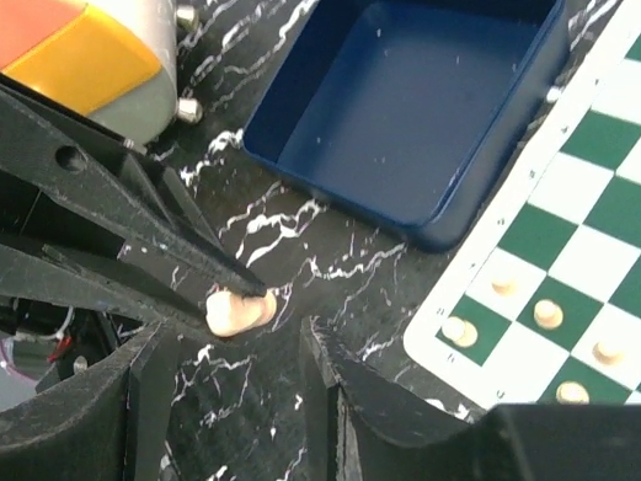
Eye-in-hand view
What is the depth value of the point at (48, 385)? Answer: 54.0 centimetres
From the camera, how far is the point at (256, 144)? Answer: 45.0 centimetres
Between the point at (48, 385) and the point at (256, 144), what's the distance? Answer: 34.8 centimetres
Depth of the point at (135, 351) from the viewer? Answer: 11.1 centimetres
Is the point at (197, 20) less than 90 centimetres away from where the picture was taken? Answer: Yes
